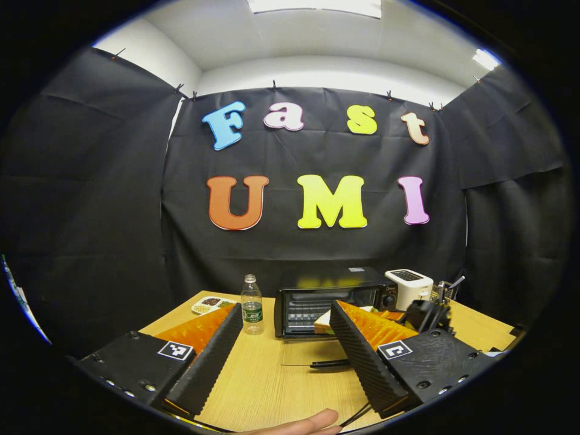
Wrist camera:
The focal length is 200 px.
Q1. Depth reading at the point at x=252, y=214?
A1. 877mm.

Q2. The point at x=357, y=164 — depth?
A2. 915mm.

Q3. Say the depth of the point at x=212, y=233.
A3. 858mm.

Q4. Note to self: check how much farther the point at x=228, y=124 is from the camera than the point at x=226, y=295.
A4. 169mm.

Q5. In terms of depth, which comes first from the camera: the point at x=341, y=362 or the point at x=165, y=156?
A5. The point at x=341, y=362.

